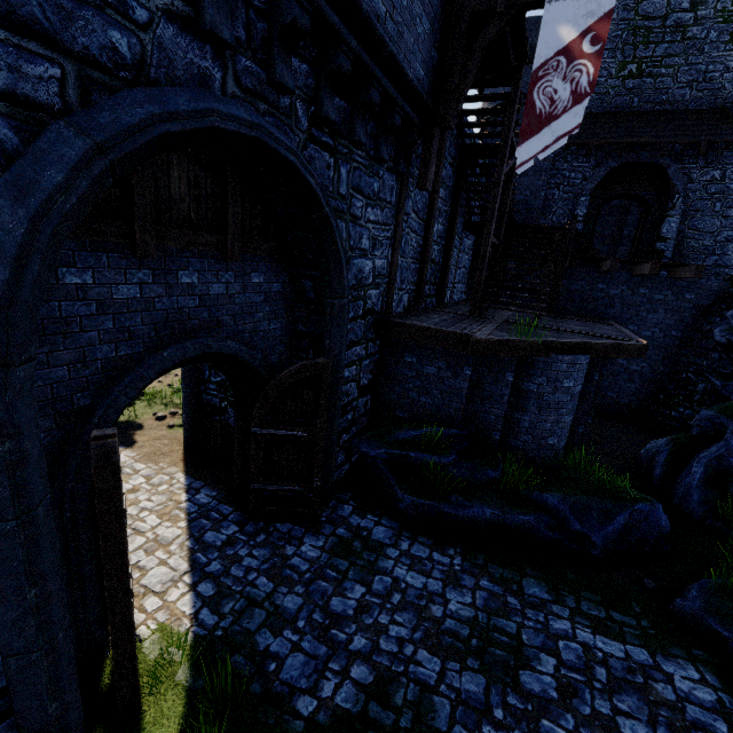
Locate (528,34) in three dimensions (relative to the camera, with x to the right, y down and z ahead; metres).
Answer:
(7.98, -16.33, 18.05)

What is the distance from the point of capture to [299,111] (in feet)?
16.1

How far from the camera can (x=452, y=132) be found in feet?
35.3

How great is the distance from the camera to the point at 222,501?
26.0 ft

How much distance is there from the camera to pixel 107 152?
2.81m

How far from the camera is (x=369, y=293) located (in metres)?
8.10

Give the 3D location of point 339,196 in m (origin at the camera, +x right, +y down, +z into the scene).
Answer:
(-0.46, -2.89, 6.22)

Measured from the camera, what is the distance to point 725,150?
43.2ft

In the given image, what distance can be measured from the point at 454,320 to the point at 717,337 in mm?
8966

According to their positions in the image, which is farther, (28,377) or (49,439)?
(49,439)

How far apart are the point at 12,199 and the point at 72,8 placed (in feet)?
4.89

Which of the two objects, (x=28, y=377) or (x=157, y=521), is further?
(x=157, y=521)

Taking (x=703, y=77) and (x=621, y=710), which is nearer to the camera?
(x=621, y=710)

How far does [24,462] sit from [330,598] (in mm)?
4814

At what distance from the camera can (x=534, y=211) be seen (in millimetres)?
16016

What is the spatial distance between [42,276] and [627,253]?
2394cm

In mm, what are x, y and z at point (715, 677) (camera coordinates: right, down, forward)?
(4390, 3914, 4613)

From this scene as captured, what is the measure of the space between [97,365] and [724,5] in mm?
21266

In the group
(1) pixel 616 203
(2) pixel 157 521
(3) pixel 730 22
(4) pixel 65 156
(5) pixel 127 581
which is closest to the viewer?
(4) pixel 65 156

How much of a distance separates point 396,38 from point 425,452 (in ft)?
24.6

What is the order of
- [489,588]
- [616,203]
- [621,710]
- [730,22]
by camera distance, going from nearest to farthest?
[621,710]
[489,588]
[730,22]
[616,203]

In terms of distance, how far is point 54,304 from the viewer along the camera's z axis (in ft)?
12.2

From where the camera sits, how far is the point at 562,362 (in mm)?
8445
